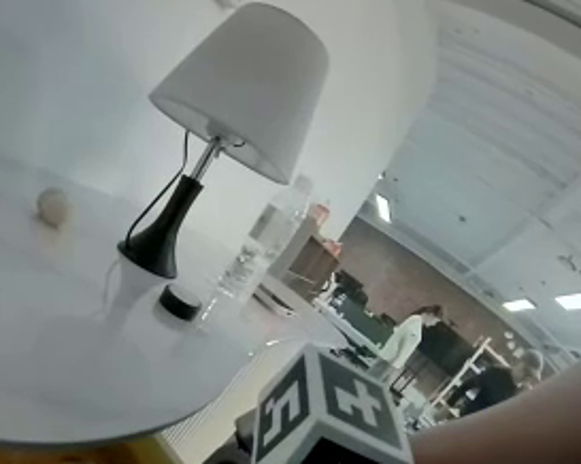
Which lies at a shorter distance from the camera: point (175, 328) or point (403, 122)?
Point (175, 328).
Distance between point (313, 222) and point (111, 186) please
Approx. 1.066 m.
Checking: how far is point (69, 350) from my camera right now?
Approx. 0.168 m.
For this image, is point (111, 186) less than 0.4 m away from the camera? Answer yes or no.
No.
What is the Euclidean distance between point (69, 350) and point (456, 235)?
Approx. 5.804 m.
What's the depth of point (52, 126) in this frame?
Approx. 0.530 m.
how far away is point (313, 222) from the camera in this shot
Approx. 1.636 m.
